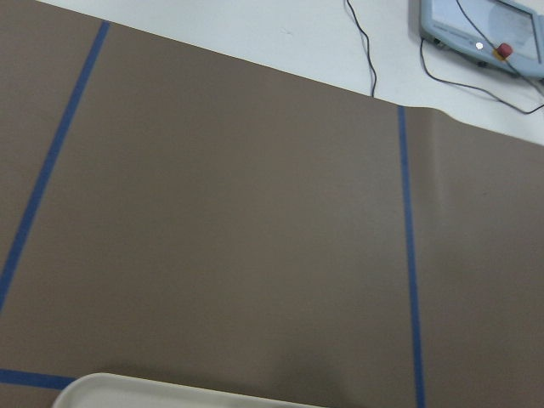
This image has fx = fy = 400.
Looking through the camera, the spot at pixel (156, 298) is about 0.36 m away.
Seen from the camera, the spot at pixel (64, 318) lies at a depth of 0.34 m.
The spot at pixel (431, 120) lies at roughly 0.52 m from the camera.
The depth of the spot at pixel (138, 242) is 0.38 m.
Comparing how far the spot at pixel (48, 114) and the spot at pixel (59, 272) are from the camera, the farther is the spot at pixel (48, 114).
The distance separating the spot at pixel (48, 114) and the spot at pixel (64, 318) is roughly 0.22 m.
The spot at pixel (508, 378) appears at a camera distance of 0.40 m.
